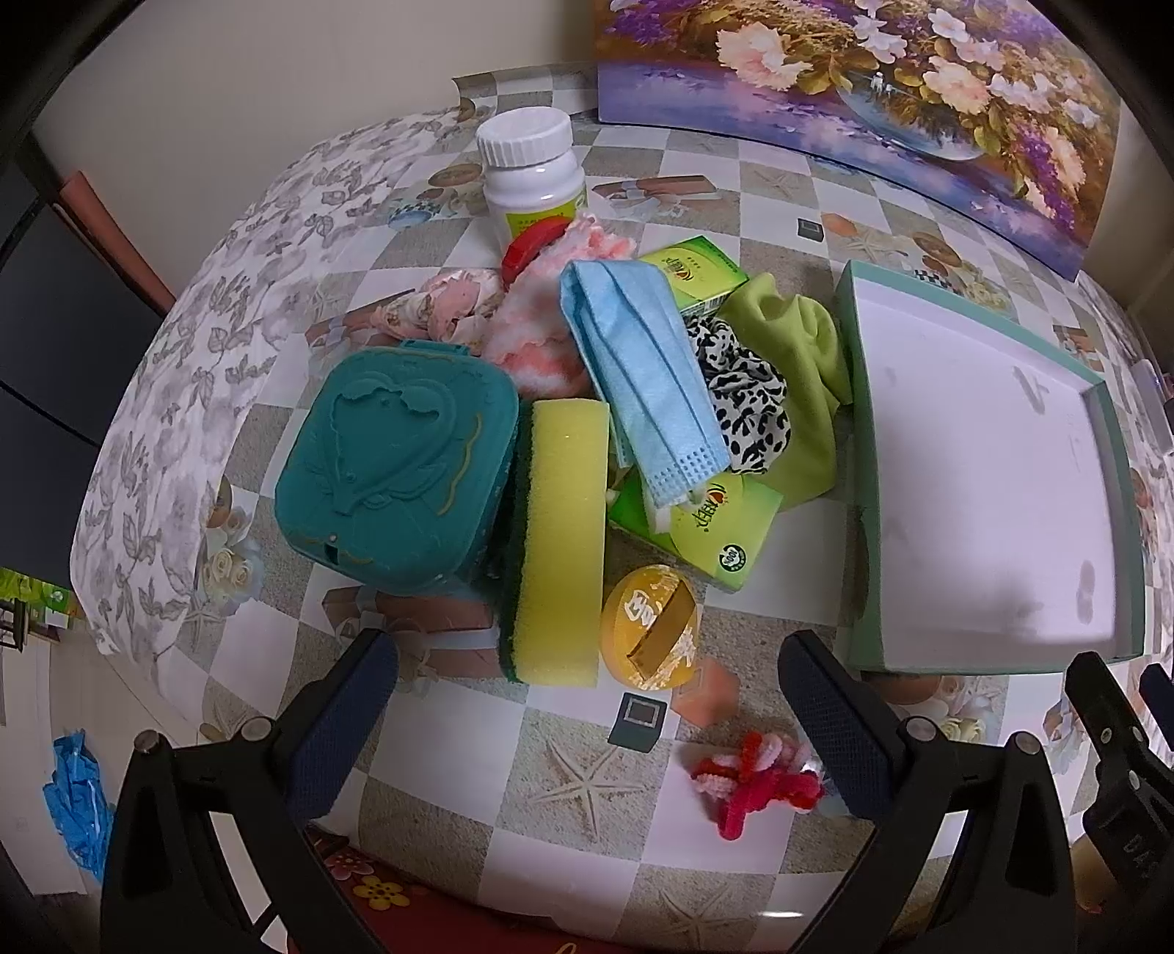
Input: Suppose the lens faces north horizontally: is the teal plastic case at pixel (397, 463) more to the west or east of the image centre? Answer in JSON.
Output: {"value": "west"}
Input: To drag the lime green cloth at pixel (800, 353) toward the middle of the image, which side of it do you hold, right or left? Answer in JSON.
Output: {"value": "left"}
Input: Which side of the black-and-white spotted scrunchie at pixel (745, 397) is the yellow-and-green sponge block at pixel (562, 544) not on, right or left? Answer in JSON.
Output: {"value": "right"}
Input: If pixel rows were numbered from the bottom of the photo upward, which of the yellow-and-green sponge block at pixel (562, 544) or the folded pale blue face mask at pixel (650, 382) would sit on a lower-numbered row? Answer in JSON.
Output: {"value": "the yellow-and-green sponge block"}
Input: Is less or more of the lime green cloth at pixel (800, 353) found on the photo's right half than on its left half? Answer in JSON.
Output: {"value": "more"}
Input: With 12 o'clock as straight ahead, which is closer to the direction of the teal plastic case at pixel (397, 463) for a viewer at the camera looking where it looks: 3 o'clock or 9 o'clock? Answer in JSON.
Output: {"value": "9 o'clock"}
